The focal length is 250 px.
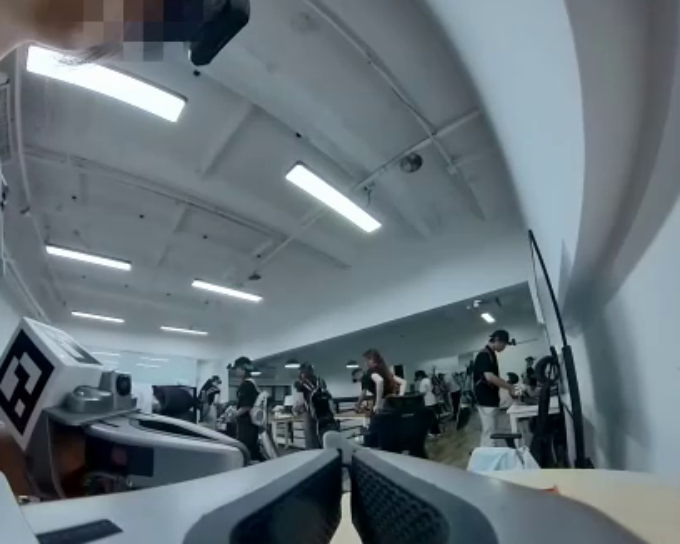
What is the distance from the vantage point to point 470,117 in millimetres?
1893

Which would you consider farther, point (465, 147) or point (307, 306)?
point (307, 306)

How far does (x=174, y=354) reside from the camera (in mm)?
5122

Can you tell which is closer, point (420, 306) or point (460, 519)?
point (460, 519)

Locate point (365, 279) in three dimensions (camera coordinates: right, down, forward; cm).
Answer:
(44.7, 12.4, 437.3)

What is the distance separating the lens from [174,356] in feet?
16.872

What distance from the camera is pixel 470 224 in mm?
3390

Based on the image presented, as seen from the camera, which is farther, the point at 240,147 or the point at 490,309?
the point at 490,309

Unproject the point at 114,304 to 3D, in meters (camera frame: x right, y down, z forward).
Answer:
(-5.465, 0.542, 4.924)

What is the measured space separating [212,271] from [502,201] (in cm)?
505.4

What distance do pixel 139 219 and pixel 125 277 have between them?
223.2cm

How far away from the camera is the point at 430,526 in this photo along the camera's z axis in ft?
0.156

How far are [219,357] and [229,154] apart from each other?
15.727 feet

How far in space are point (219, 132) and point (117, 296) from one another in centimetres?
536.4

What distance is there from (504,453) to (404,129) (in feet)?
8.900

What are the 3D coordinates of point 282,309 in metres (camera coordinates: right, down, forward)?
(-1.337, 0.845, 5.710)

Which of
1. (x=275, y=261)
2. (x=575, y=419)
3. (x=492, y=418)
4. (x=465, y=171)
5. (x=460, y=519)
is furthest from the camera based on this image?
(x=275, y=261)

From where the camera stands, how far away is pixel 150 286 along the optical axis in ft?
16.402

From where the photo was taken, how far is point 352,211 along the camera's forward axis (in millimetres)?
2631

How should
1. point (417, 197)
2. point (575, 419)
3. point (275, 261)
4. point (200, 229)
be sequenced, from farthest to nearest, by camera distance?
point (275, 261), point (200, 229), point (417, 197), point (575, 419)

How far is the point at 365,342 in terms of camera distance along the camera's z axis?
17.186 ft

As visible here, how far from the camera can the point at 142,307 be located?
521.9 centimetres

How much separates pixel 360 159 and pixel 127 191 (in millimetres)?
2938
